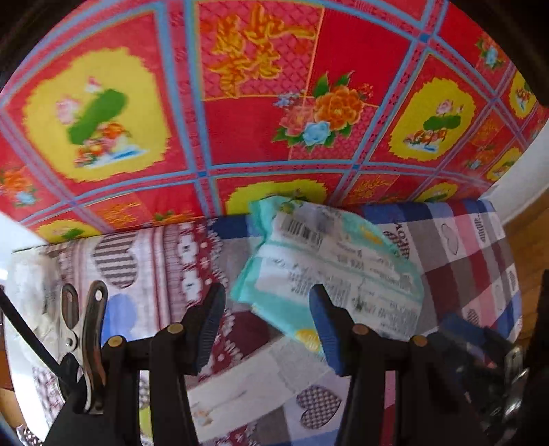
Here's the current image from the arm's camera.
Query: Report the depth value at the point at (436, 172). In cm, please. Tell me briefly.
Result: Close to 21.6 centimetres.
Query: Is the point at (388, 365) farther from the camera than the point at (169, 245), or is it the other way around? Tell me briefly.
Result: Farther: the point at (169, 245)
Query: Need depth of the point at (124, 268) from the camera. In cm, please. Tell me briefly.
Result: Its depth is about 20.4 centimetres.
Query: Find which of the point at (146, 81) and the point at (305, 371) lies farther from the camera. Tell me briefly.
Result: The point at (305, 371) lies farther out.
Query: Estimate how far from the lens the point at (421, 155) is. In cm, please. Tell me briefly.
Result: 18.4 centimetres or so.
